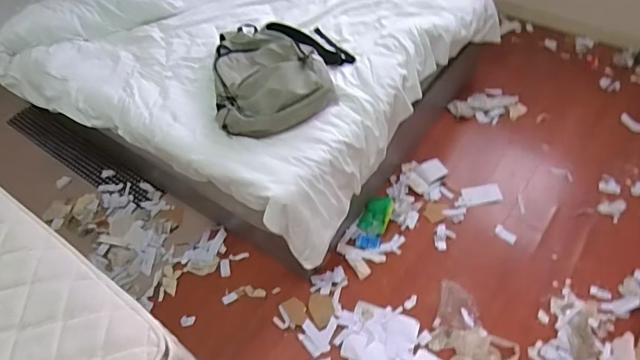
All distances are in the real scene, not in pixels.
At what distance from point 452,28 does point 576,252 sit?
0.89 meters

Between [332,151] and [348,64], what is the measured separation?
381mm

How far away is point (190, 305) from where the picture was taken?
5.146ft

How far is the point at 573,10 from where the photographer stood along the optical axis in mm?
2334

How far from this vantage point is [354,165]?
57.08 inches

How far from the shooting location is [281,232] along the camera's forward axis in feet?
4.36

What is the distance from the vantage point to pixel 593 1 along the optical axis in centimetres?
228.3

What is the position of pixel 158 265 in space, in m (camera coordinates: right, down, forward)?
(-0.575, 0.306, 1.655)

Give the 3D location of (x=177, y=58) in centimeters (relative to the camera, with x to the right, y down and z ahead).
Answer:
(-51.4, -43.6, 166.7)

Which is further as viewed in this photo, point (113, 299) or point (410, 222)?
point (410, 222)

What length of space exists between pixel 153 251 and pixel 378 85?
983mm

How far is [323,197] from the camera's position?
1.37 metres

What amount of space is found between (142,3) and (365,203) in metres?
1.18

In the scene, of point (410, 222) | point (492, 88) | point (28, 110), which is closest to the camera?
point (410, 222)

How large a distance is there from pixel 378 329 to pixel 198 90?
95.5cm

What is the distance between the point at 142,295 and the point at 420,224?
1009mm

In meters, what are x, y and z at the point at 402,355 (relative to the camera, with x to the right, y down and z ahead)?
(0.247, 0.526, 1.389)

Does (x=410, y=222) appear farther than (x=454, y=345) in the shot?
Yes

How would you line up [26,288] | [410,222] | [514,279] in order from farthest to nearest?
[410,222]
[514,279]
[26,288]

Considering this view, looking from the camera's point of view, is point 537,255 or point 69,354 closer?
point 69,354

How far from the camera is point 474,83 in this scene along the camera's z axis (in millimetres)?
2080

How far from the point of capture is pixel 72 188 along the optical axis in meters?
1.91

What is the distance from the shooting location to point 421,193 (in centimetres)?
176.2
